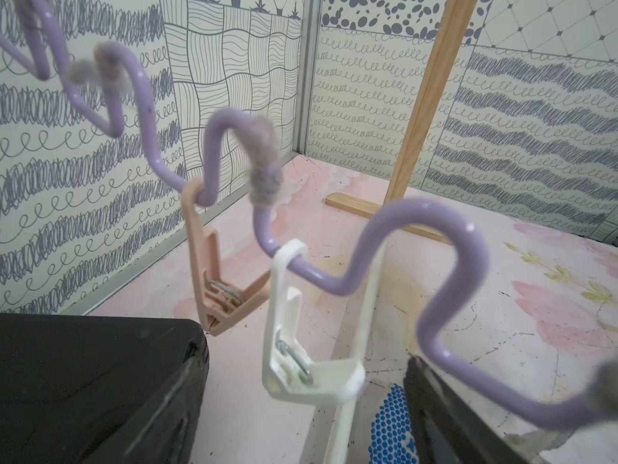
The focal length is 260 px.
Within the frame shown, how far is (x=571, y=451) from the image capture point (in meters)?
0.228

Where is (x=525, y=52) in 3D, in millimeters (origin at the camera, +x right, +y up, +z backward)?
(389, 302, -469)

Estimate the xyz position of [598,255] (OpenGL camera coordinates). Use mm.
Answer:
(502, -38, -463)

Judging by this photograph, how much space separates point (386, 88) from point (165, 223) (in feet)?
1.723

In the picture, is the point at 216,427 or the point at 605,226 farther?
the point at 605,226

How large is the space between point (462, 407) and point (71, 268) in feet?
1.163

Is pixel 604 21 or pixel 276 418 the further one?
pixel 604 21

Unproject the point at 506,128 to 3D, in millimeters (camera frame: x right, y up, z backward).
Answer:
(402, 198, -535)

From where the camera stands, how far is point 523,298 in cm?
36.1

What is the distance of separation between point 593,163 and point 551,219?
0.123m

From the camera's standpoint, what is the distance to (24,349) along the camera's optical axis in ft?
0.558

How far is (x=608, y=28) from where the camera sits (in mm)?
418

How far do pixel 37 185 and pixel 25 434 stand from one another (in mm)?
184

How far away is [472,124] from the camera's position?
0.554m

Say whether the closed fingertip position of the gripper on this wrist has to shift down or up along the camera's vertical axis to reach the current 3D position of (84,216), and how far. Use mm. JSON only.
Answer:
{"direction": "up", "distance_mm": 64}

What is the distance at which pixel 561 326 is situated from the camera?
33.1 cm

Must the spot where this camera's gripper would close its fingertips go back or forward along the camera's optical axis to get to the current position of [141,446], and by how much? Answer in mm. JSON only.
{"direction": "back", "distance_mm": 35}

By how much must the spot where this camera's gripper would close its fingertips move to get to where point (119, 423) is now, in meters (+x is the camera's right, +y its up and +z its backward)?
(-0.106, -0.054, -0.052)

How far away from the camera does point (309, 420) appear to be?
0.219 meters

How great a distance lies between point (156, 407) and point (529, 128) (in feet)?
2.292

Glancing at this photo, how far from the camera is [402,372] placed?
260 millimetres

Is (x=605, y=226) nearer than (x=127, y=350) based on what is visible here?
No

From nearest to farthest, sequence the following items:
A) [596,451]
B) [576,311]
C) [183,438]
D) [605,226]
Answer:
[183,438] < [596,451] < [576,311] < [605,226]

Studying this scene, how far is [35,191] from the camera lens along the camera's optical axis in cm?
22.2

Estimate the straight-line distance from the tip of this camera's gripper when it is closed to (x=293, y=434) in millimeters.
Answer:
153

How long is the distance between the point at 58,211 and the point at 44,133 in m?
0.068

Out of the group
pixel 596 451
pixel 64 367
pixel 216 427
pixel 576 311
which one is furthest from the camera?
pixel 576 311
